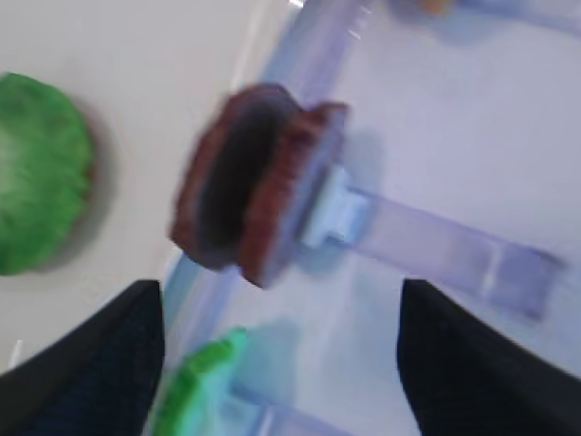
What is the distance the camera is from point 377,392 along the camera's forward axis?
0.26 metres

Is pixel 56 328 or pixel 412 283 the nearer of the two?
pixel 412 283

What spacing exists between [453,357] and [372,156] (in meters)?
0.19

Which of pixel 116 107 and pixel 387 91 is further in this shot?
pixel 116 107

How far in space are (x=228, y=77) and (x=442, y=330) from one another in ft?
0.76

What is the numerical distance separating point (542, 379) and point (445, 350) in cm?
2.0

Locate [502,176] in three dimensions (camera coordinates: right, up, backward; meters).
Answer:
(0.108, 0.021, -0.257)

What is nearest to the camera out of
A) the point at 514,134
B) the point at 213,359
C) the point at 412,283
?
the point at 412,283

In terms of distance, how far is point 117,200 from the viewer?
29.8cm

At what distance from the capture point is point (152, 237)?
0.959ft

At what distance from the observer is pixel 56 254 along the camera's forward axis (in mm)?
301

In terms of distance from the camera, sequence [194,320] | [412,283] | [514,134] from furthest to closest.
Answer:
1. [194,320]
2. [514,134]
3. [412,283]

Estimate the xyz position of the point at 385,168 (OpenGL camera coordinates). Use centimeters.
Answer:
(5.1, 2.6, -26.7)

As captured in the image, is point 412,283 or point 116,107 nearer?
point 412,283

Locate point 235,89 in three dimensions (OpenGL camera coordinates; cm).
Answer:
(-3.2, 7.6, -29.1)

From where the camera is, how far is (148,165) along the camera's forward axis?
297 mm

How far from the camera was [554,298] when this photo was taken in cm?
25.1

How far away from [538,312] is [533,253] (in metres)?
0.03

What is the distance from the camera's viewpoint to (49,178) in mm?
277

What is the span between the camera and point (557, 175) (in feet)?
0.83

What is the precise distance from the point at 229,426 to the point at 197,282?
7.9 cm

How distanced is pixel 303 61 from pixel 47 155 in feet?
0.50

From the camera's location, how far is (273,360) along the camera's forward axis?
274 millimetres
